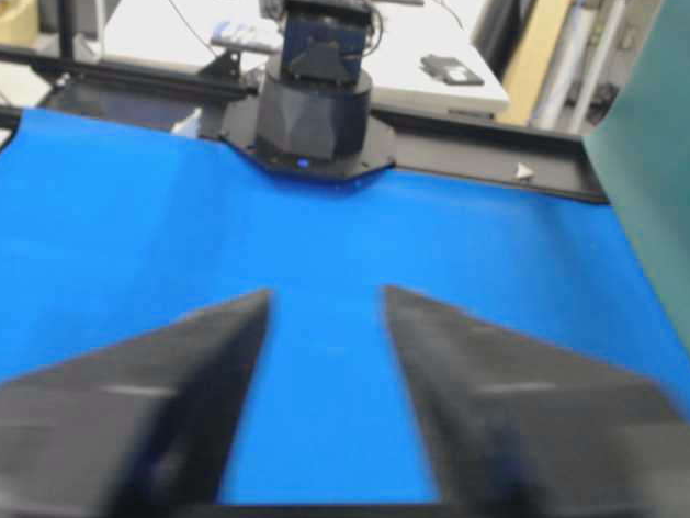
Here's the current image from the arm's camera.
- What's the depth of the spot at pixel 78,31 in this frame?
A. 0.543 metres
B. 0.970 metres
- B.
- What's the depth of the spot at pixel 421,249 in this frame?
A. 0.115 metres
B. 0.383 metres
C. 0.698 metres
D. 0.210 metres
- C.
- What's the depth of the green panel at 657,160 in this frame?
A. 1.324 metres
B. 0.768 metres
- B.
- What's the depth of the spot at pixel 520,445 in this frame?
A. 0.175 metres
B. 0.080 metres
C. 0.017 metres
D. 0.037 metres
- B.
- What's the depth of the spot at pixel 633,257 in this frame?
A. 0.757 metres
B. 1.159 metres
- A.
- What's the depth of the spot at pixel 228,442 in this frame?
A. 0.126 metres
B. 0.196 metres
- A.
